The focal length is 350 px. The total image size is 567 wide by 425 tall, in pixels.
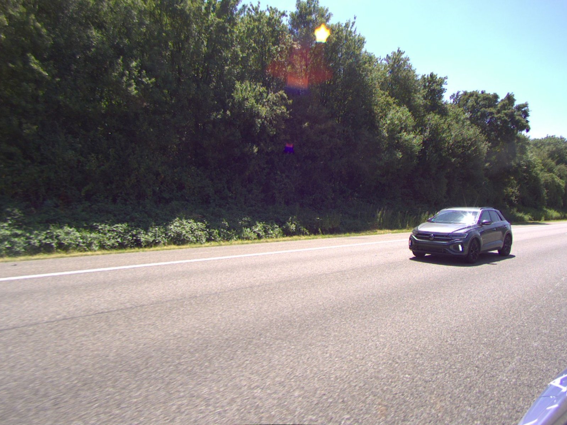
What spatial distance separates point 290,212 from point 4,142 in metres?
13.7

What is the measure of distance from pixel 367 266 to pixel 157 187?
12.4m

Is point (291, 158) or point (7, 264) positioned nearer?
point (7, 264)

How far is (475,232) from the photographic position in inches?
390

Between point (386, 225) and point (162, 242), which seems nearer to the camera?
point (162, 242)

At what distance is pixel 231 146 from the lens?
22700 millimetres

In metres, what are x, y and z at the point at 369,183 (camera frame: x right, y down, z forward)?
(7.78, -2.51, 32.14)

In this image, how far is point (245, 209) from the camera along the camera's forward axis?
20.6 m

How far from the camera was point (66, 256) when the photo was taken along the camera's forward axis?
34.3 feet

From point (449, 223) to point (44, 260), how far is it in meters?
11.6

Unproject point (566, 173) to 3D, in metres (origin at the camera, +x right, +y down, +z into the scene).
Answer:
(55.11, -7.34, 69.15)

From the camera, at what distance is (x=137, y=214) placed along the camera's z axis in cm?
1533

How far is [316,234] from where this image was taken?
18701mm

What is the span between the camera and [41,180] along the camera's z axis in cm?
1410

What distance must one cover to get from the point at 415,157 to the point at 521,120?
20.8m

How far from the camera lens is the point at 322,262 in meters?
9.49

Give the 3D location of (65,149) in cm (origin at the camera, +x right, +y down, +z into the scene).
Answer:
(-917, -256, 1466)

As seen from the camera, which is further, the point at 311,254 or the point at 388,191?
the point at 388,191

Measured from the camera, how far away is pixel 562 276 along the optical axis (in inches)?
311

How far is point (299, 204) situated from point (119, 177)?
10.4 m

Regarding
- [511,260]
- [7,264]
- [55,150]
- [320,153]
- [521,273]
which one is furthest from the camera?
[320,153]

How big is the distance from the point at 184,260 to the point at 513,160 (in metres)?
49.8

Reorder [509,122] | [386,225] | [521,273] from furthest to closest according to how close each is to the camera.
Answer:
[509,122] > [386,225] > [521,273]
